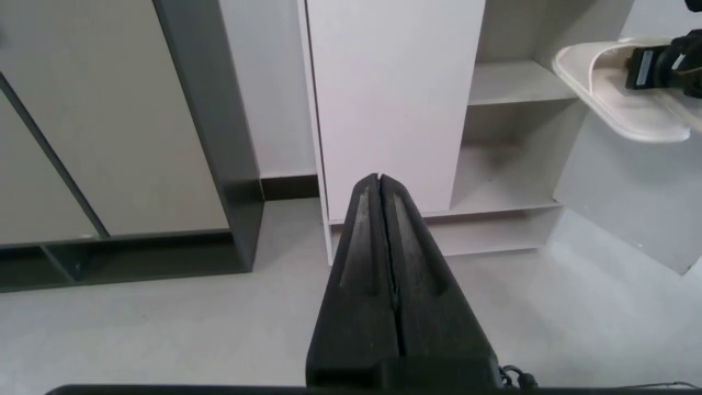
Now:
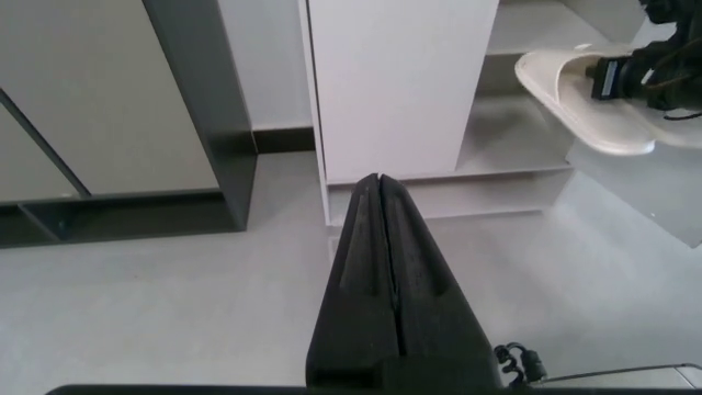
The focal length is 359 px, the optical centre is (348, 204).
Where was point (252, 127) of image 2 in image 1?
[260, 175]
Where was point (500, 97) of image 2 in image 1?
[485, 144]
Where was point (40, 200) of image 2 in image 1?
[61, 241]
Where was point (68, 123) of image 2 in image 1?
[97, 169]
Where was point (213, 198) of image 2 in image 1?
[222, 240]
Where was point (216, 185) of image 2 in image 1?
[226, 226]
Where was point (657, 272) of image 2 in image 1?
[655, 306]
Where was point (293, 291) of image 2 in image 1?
[297, 329]
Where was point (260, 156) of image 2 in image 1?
[267, 203]
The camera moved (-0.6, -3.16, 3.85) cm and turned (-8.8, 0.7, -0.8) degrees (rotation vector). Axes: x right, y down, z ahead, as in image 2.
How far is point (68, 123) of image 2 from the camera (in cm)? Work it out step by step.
Match in image 1: (97, 169)
Lens distortion: small
Corrected for the turn = (97, 169) rotated by (8.8, -0.7, 0.8) degrees = (84, 108)
Shift in x = 84 − 68 = 16 px
Pixels from centre = 84 − 348 = -264 px
Depth = (focal length × move right − pixels from centre × move ahead) ÷ shift = (359 × (-0.6) − (-264) × 3.85) ÷ 16 = (-215.4 − (-1016.4)) ÷ 16 = 801 ÷ 16 = 50.1 cm
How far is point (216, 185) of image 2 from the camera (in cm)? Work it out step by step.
Match in image 1: (226, 226)
Lens distortion: small
Corrected for the turn = (226, 226) rotated by (8.8, -0.7, 0.8) degrees = (221, 169)
Shift in y = 169 − 185 = -16 px
Pixels from centre = 169 − 204 = -35 px
Depth = (focal length × move down − pixels from centre × move ahead) ÷ shift = (359 × (-3.16) − (-35) × 3.85) ÷ (-16) = (-1134.44 − (-134.75)) ÷ (-16) = -999.69 ÷ (-16) = 62.5 cm
